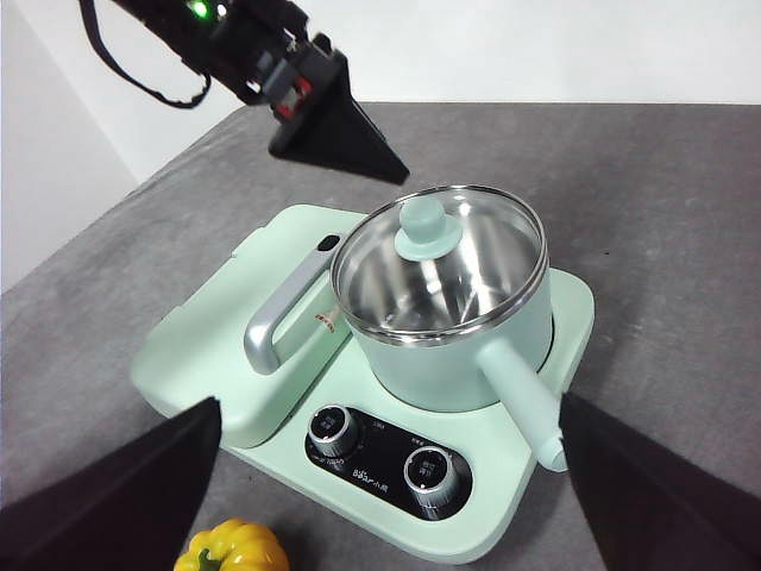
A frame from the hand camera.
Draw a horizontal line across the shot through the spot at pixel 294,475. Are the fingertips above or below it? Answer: above
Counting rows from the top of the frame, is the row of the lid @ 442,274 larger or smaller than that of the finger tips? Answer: smaller
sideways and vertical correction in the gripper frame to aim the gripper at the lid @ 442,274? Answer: right 3.5 cm, down 5.3 cm
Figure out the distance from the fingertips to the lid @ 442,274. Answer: 24.4 cm
